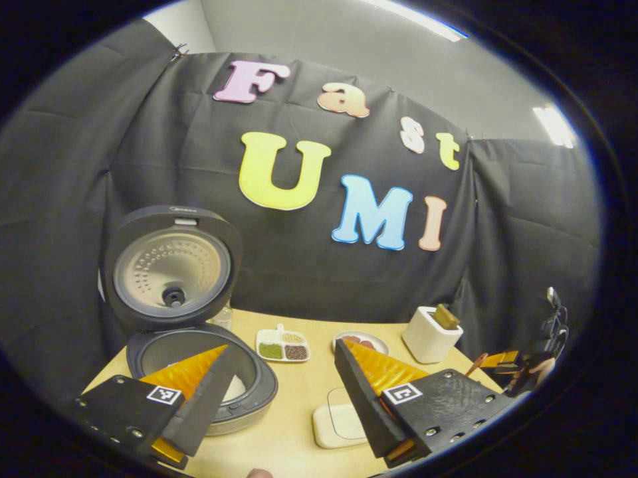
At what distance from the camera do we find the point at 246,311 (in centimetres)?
78.5

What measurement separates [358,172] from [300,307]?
68.9 centimetres

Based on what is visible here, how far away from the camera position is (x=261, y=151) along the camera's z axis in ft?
2.325

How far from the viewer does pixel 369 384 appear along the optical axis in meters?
0.083

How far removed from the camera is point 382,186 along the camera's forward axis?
895mm

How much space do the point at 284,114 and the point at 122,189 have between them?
731 mm

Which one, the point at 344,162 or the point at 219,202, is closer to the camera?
the point at 219,202

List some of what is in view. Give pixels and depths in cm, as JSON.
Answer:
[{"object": "rice cooker", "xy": [256, 396], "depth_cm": 22.7}]

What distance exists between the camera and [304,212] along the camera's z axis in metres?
0.799

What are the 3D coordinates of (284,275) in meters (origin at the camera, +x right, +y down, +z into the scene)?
(-0.135, 0.161, 0.811)

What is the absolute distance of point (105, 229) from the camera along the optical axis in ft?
1.656

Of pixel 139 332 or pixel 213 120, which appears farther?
pixel 213 120

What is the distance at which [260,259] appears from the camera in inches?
30.33

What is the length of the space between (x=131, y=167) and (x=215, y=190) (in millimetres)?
385

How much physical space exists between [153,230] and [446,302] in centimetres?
143.6

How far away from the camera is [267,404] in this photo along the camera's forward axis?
0.218 m

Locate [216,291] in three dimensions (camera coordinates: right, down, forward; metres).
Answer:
(-0.192, 0.115, 0.357)

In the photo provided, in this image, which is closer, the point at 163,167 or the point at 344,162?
the point at 163,167
